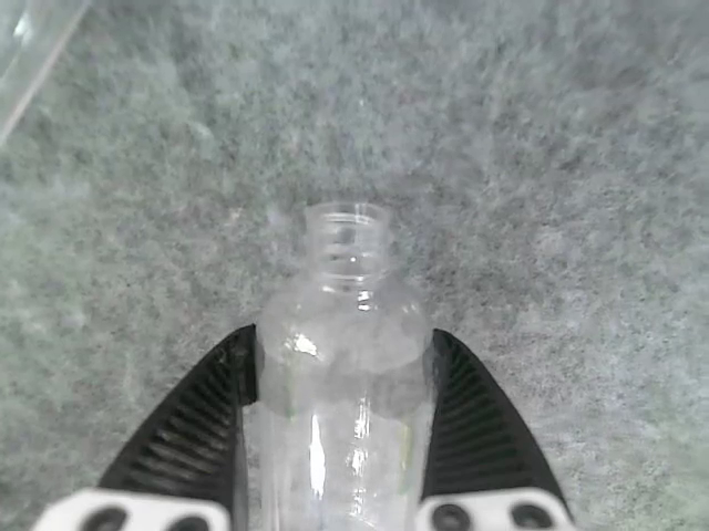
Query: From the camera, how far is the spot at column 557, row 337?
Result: Approximately 149 millimeters.
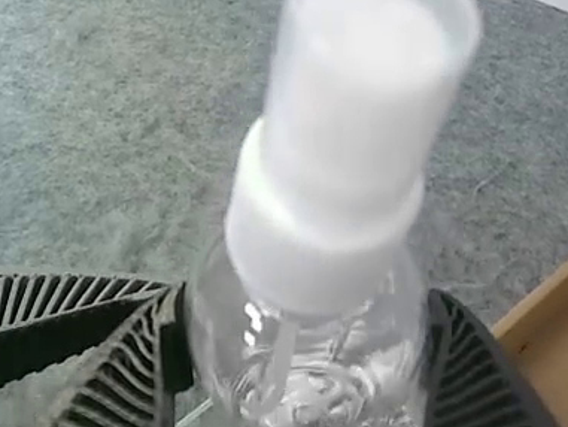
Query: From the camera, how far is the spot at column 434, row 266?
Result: Approximately 331 millimeters.
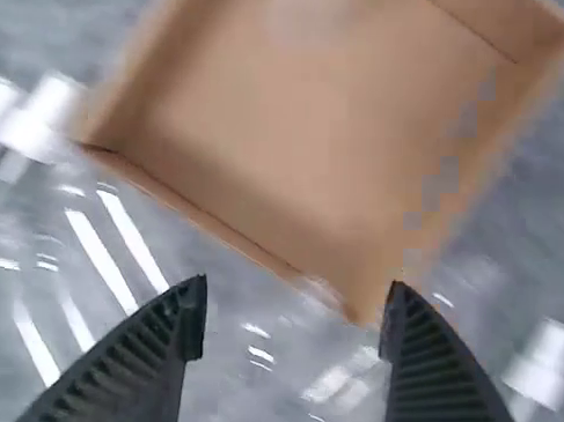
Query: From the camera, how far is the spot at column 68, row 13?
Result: Approximately 260 millimeters.
